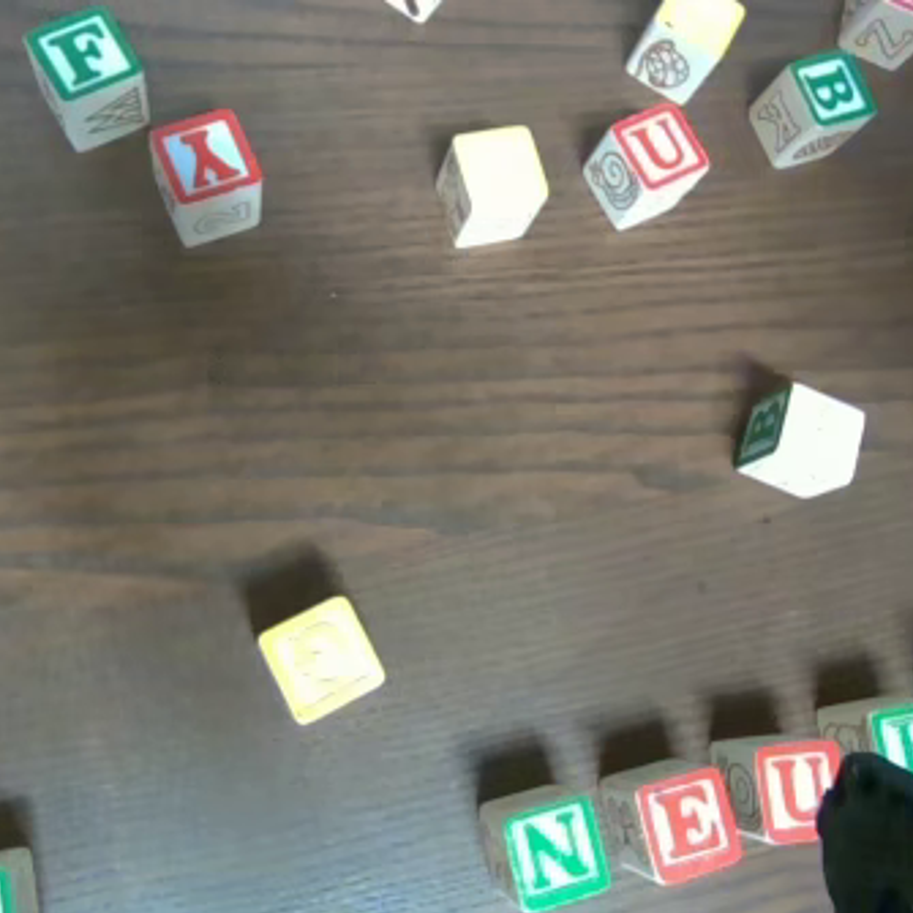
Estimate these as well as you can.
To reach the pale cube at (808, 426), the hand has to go right.
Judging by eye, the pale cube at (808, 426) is 31.5 cm from the camera.
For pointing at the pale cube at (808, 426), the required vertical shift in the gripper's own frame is down.
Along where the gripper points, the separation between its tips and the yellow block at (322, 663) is 14.8 cm.
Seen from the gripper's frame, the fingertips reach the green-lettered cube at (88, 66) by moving 10.1 cm left, 7.0 cm up and 25.9 cm forward.
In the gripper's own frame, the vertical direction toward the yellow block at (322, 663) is down.
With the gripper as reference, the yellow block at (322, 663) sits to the left.
